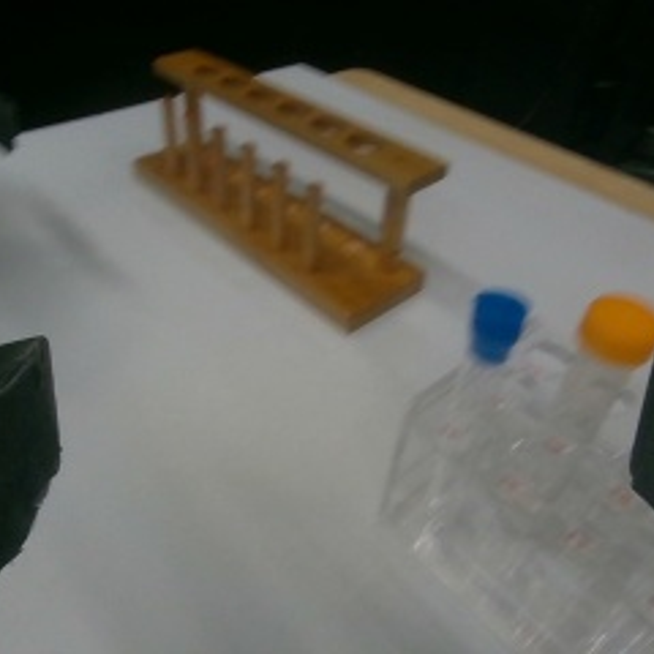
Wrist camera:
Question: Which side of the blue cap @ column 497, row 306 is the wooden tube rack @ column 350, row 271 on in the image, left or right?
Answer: left

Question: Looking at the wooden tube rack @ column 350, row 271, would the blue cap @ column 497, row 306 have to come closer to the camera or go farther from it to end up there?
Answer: farther

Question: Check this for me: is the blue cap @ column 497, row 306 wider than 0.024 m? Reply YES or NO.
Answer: NO

